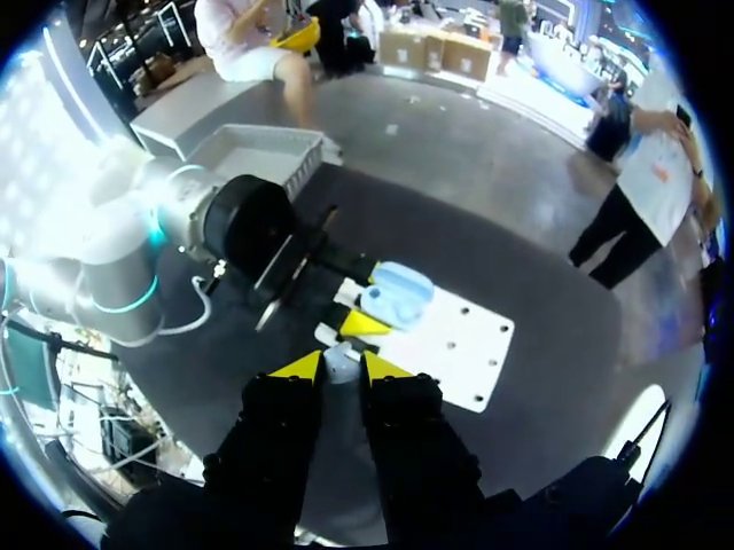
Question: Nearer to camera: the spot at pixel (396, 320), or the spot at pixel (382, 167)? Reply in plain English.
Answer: The spot at pixel (396, 320) is closest.

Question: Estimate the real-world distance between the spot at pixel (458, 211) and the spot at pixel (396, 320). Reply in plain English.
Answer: Somewhere around 34.4 cm.

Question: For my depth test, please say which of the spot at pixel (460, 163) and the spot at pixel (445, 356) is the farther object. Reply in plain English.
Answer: The spot at pixel (460, 163) is more distant.

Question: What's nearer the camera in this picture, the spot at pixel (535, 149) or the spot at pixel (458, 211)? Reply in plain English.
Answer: It's the spot at pixel (458, 211).

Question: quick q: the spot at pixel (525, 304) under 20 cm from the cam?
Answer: no

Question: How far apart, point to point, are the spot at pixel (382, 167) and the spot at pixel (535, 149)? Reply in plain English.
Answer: Roughly 143.7 cm in a straight line.

